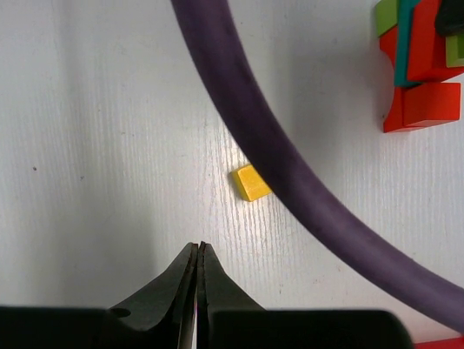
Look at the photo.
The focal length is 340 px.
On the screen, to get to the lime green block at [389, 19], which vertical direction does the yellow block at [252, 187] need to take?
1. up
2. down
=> 1.
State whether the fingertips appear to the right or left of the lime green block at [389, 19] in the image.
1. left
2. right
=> 1.
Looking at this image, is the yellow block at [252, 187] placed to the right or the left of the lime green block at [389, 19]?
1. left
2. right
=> 1.
